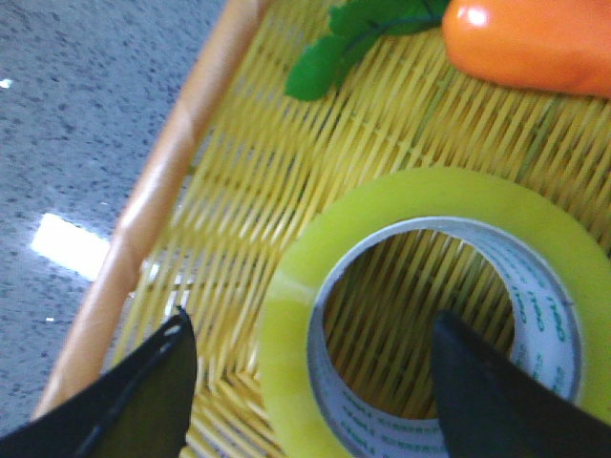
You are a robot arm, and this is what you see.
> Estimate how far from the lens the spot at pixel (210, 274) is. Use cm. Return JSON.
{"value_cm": 17.5}
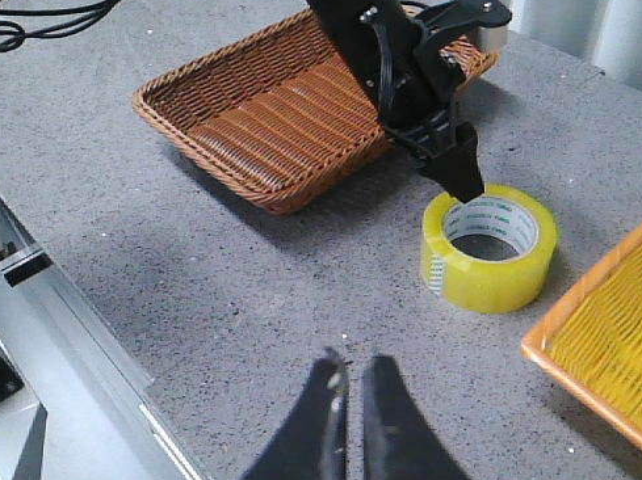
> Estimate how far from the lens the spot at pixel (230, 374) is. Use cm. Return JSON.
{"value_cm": 51.3}
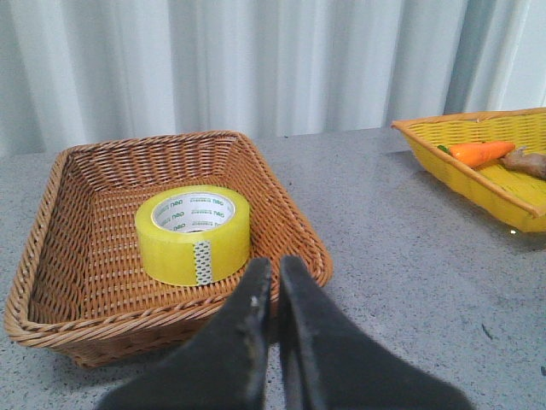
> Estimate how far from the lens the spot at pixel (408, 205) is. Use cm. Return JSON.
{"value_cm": 56.1}
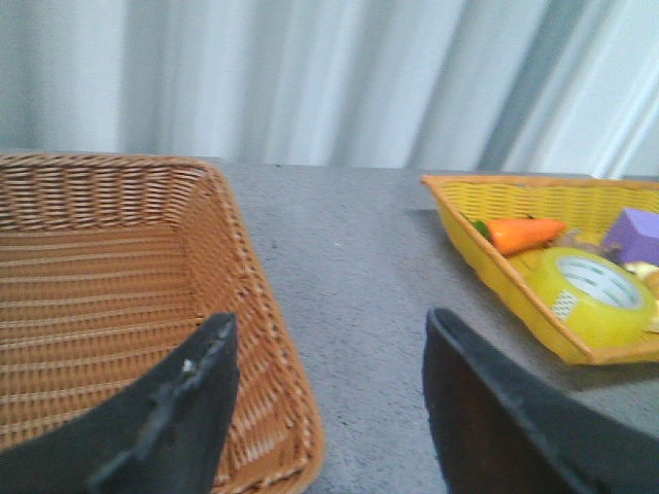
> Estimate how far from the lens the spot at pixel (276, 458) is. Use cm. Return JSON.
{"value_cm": 26.9}
